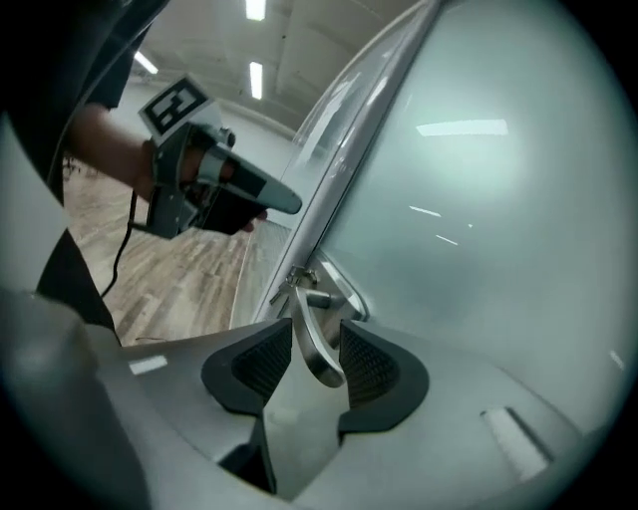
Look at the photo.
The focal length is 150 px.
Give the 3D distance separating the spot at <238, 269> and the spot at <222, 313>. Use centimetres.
80

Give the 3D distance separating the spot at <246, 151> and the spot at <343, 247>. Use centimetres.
475

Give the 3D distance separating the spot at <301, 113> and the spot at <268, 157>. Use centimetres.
157

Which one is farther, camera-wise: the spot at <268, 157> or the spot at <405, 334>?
spot at <268, 157>

